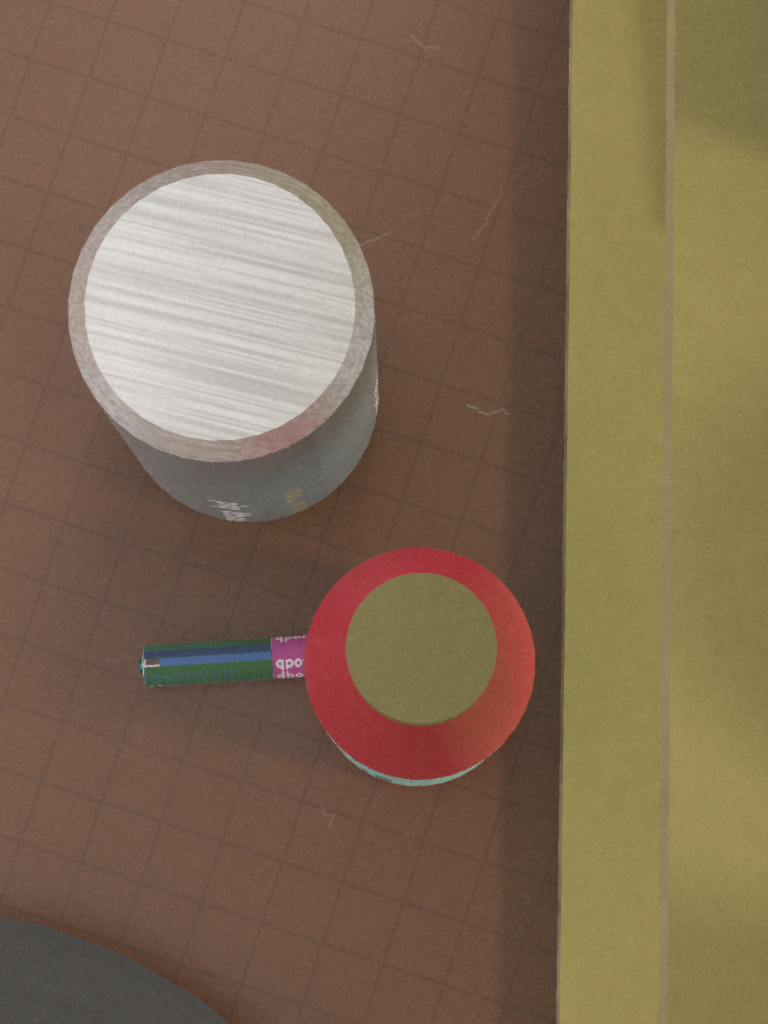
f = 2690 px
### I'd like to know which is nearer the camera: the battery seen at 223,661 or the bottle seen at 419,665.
The bottle

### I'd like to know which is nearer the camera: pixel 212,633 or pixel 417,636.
Pixel 417,636

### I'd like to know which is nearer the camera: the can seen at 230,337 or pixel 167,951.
The can seen at 230,337

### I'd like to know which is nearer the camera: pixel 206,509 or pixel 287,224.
Pixel 287,224

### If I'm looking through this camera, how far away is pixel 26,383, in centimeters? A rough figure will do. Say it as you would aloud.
Seventy centimetres

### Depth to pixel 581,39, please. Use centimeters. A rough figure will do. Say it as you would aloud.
Sixty-nine centimetres

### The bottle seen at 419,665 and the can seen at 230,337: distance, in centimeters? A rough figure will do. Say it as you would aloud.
Nine centimetres

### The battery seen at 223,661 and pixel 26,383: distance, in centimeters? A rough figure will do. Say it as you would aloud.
Nine centimetres

